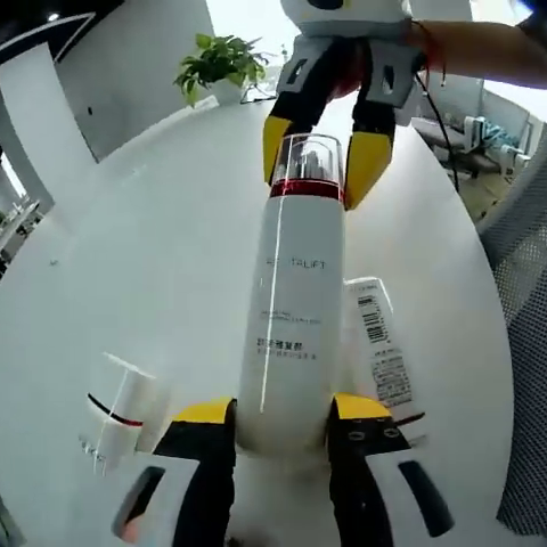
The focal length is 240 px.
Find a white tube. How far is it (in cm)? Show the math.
Position in the image: (294, 321)
Opposite edges: (253, 290), (341, 301)
Size in the image = sqrt((341 - 253)^2 + (301 - 290)^2) = 89 px
Physical size ≈ 3.8 cm
Depth = focal length * physical size / size in the image = 240 * 3.8 / 89 = 10.2 cm
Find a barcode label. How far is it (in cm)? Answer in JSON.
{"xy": [370, 310], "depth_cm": 14.5}
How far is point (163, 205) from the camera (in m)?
0.285
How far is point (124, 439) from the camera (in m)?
0.099
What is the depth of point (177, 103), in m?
1.761
